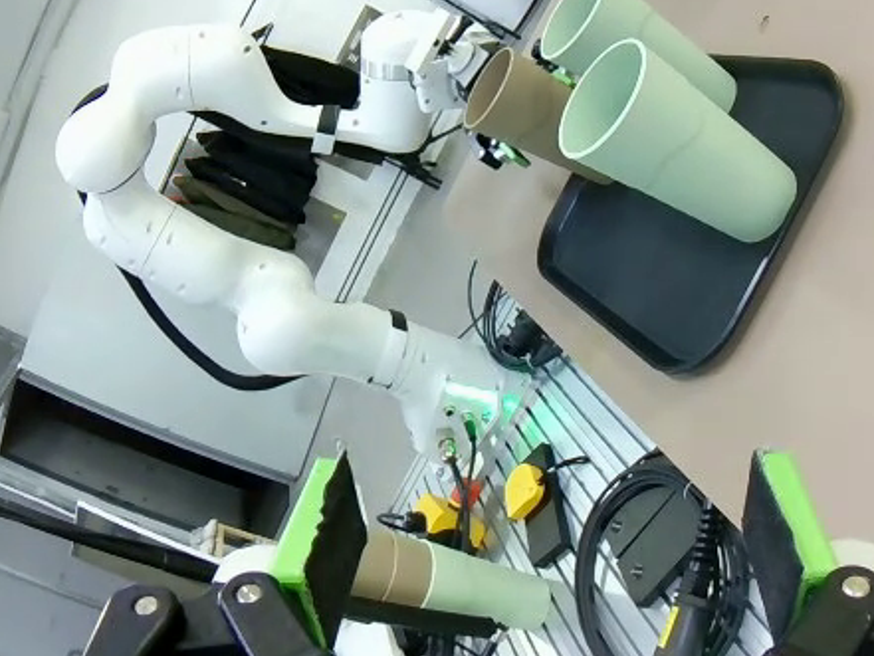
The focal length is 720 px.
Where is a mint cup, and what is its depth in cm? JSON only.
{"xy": [635, 123], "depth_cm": 41.7}
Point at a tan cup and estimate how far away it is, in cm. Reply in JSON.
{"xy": [516, 104], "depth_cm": 63.2}
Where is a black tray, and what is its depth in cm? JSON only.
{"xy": [656, 276], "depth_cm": 59.8}
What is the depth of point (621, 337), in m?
0.59
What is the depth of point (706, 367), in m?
0.51
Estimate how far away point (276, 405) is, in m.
4.39
